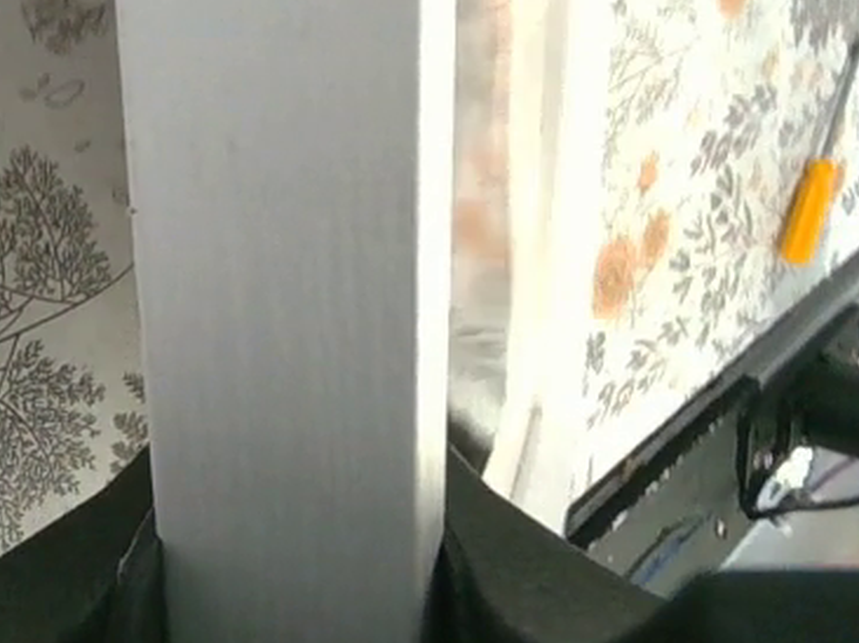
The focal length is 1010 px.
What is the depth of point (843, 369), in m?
0.691
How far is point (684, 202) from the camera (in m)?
0.520
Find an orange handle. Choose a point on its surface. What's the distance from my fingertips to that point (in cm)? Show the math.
Where the fingertips would meet: pixel (306, 419), depth ≈ 14.9 cm
Orange handle: pixel (824, 174), depth ≈ 62.7 cm
Forward = object depth - fingertip depth = 62.7 - 14.9 = 47.8 cm
Right of the fingertips ≈ 31.6 cm
Down from the fingertips ≈ -9.2 cm
Straight-line distance = √(forward² + right² + down²) = √(47.8² + 31.6² + (-9.2)²) = 58.0 cm
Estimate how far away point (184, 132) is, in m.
0.085
